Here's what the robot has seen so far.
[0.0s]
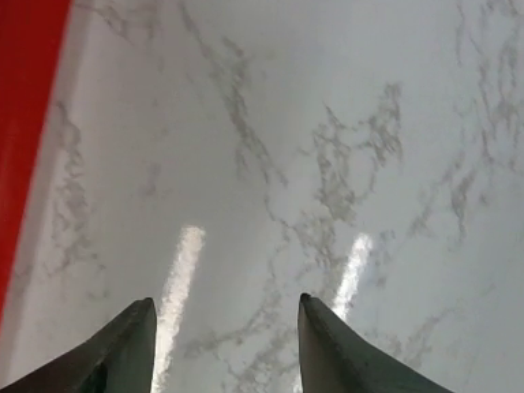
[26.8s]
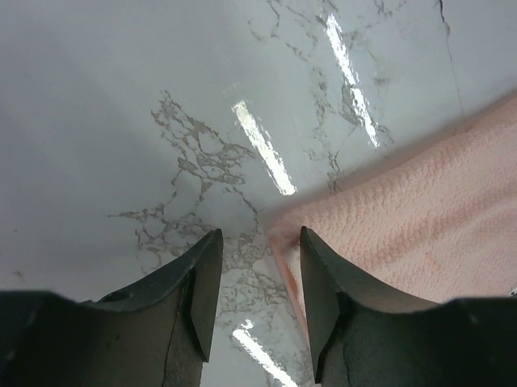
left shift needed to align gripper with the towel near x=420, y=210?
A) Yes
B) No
B) No
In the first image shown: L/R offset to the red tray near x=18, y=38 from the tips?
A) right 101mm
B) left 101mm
B) left 101mm
